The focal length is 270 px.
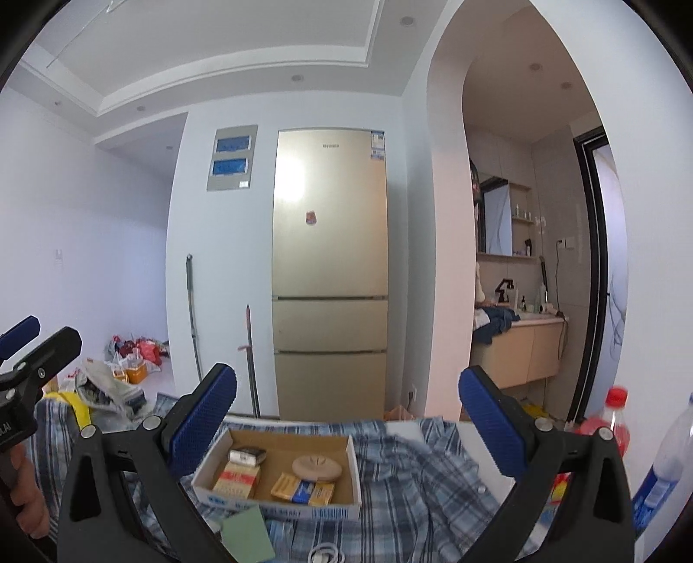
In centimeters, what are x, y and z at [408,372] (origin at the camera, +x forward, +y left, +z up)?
(164.8, -41.2, -54.2)

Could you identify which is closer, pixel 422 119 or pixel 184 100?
pixel 422 119

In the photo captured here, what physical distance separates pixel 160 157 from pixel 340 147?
102.36 inches

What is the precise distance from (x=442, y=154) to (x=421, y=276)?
70.7 cm

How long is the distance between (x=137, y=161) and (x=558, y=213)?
14.365 feet

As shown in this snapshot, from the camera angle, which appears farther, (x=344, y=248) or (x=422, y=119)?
(x=422, y=119)

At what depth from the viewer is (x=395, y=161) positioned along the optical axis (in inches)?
66.51

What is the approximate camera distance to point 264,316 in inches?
65.68

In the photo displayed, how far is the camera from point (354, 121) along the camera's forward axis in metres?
1.649

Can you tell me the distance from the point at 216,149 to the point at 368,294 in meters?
1.520

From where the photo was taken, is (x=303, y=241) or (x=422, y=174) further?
(x=422, y=174)

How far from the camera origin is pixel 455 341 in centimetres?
130.7

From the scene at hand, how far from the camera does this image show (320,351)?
1.185m

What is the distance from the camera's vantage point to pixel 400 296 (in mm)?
1736

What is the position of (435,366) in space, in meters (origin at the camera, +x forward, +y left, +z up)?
(1.309, -0.472, -0.408)

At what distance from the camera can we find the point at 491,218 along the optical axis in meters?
1.819

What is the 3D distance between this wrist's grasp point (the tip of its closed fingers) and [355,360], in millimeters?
1103

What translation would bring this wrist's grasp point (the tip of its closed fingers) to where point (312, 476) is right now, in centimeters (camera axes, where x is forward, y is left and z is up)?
(20.5, 5.1, -25.2)

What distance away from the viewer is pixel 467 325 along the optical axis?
4.286 feet

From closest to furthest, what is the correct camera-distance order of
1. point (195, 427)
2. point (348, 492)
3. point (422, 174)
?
point (195, 427), point (348, 492), point (422, 174)

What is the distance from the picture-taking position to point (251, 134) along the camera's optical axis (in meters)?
1.590

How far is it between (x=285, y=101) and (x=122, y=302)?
110.02 inches

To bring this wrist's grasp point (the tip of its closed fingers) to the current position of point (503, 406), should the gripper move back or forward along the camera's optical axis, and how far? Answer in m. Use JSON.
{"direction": "back", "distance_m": 0.055}

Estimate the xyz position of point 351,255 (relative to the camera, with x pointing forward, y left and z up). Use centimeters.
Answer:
(117.3, -2.4, 15.0)

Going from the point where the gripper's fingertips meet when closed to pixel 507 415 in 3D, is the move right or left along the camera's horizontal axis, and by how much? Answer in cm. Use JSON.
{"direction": "right", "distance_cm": 5.3}

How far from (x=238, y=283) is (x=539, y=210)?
2.413 meters

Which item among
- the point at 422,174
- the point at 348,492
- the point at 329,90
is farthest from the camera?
the point at 329,90
